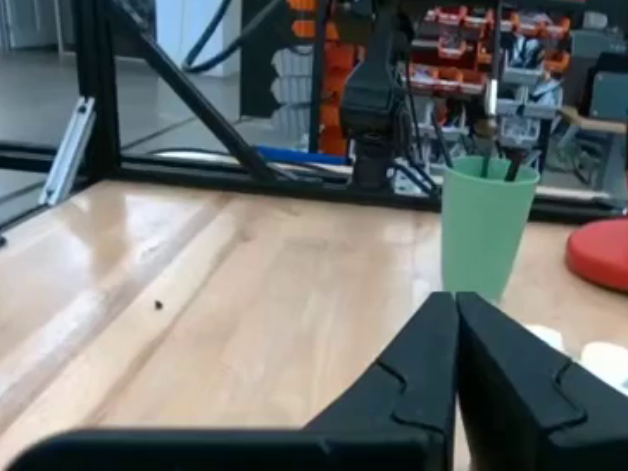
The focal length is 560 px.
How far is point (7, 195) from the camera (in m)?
2.800
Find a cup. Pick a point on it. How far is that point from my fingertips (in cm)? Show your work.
Where the fingertips would meet: at (451, 316), depth ≈ 10.9 cm
Cup: at (485, 200), depth ≈ 47.6 cm
Forward = object depth - fingertip depth = 47.6 - 10.9 = 36.7 cm
Right of the fingertips ≈ 6.4 cm
Down from the fingertips ≈ -3.5 cm
Total distance = √(forward² + right² + down²) = √(36.7² + 6.4² + (-3.5)²) = 37.4 cm
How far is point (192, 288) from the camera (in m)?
0.498
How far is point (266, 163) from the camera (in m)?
0.750
